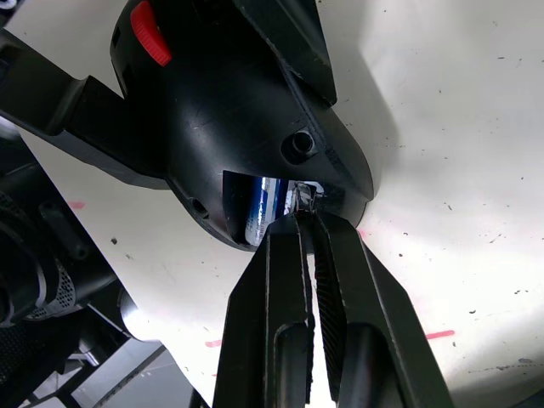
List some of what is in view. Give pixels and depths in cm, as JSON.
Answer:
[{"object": "battery", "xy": [264, 208], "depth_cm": 11.1}, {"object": "receiver", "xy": [308, 195], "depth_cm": 10.5}]

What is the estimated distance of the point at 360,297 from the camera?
62 millimetres

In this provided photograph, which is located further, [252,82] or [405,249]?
[405,249]

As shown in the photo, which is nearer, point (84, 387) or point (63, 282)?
point (63, 282)

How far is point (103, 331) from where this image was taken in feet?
1.411

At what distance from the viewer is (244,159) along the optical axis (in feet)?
0.302

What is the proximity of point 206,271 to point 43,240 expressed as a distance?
0.517 feet

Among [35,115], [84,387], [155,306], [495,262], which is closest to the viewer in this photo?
[35,115]

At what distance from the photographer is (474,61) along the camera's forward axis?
0.096 metres

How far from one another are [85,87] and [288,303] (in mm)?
88

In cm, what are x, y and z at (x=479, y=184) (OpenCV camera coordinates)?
(6.7, -0.6, 10.7)

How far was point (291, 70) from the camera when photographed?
0.085 m

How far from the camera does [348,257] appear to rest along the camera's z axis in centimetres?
7.0

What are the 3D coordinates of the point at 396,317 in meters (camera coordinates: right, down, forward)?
(0.023, 0.021, 0.061)

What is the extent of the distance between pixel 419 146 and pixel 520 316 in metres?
0.074

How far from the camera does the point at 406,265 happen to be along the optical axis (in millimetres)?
123

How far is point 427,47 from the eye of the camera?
0.319ft
